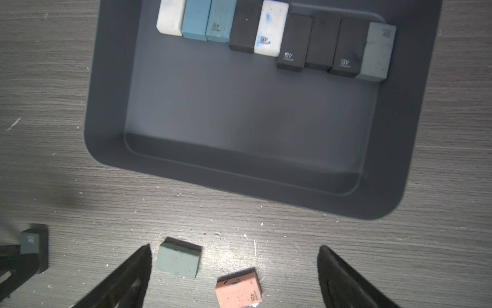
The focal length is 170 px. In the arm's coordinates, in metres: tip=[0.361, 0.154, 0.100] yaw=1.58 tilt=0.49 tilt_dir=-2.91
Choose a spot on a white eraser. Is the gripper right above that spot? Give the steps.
White eraser: pixel (269, 34)
Where the gripper would land: (249, 207)
Offset right in the image ≈ 0.018 m
Offset up in the image ≈ 0.159 m
Image right, in the arm's axes = (cos(yaw), sin(yaw)) = (cos(1.58), sin(1.58)) = (-0.009, 1.000)
Image up, in the arm's axes = (-sin(yaw), cos(yaw)) = (-1.000, -0.009)
Move = offset right × image right + offset up × image up = 0.018 × (-0.009, 1.000) + 0.159 × (-1.000, -0.009) = (-0.159, 0.017) m
New position = tip + move = (0.361, 0.154) + (-0.159, 0.017) = (0.202, 0.171) m
Distance to move = √((-0.159)² + 0.017²) = 0.160 m
Lined up (within 0.02 m)? 0.160 ≥ 0.02, so no
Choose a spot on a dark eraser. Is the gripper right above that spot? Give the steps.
Dark eraser: pixel (291, 60)
Where the gripper would land: (249, 207)
Offset right in the image ≈ 0.039 m
Offset up in the image ≈ 0.136 m
Image right, in the arm's axes = (cos(yaw), sin(yaw)) = (cos(1.58), sin(1.58)) = (-0.009, 1.000)
Image up, in the arm's axes = (-sin(yaw), cos(yaw)) = (-1.000, -0.009)
Move = offset right × image right + offset up × image up = 0.039 × (-0.009, 1.000) + 0.136 × (-1.000, -0.009) = (-0.136, 0.038) m
New position = tip + move = (0.361, 0.154) + (-0.136, 0.038) = (0.225, 0.192) m
Distance to move = √((-0.136)² + 0.038²) = 0.141 m
Lined up (within 0.02 m)? 0.141 ≥ 0.02, so no
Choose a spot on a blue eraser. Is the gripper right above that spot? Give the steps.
Blue eraser: pixel (197, 10)
Where the gripper would land: (249, 207)
Offset right in the image ≈ -0.051 m
Offset up in the image ≈ 0.184 m
Image right, in the arm's axes = (cos(yaw), sin(yaw)) = (cos(1.58), sin(1.58)) = (-0.009, 1.000)
Image up, in the arm's axes = (-sin(yaw), cos(yaw)) = (-1.000, -0.009)
Move = offset right × image right + offset up × image up = -0.051 × (-0.009, 1.000) + 0.184 × (-1.000, -0.009) = (-0.184, -0.053) m
New position = tip + move = (0.361, 0.154) + (-0.184, -0.053) = (0.177, 0.101) m
Distance to move = √((-0.184)² + (-0.053)²) = 0.191 m
Lined up (within 0.02 m)? 0.191 ≥ 0.02, so no
